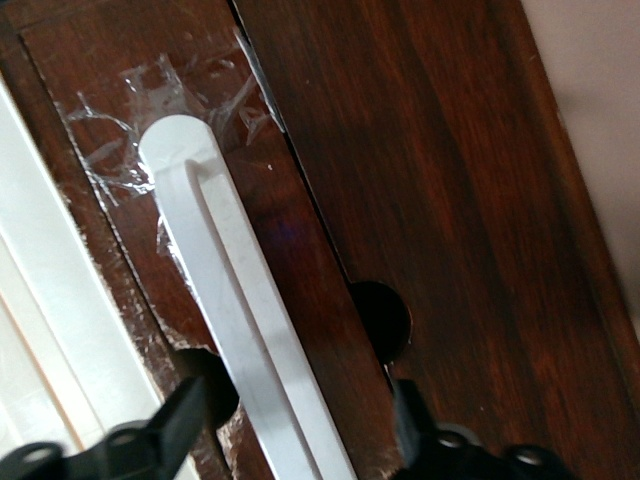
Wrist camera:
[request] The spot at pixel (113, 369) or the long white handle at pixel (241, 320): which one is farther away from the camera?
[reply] Probably the spot at pixel (113, 369).
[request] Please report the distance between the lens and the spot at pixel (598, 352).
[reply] About 18.7 cm from the camera.
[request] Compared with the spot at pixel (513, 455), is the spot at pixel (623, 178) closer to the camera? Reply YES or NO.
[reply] NO.
